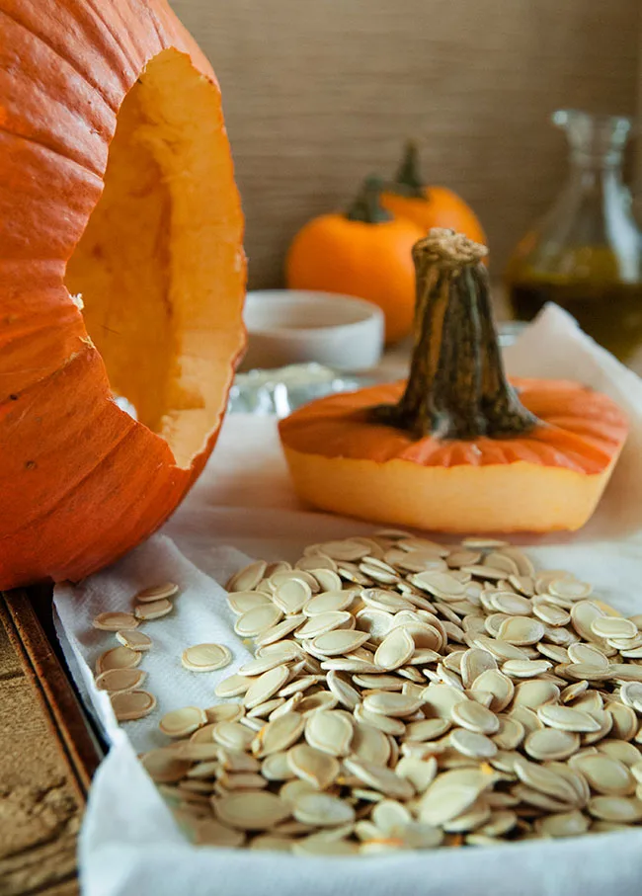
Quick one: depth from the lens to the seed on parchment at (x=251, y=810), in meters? 0.420
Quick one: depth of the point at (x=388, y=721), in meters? 0.453
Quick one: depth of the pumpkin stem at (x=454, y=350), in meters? 0.587
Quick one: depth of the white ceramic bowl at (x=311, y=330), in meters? 0.767
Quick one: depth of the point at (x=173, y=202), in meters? 0.569
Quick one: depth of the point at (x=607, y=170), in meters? 0.820
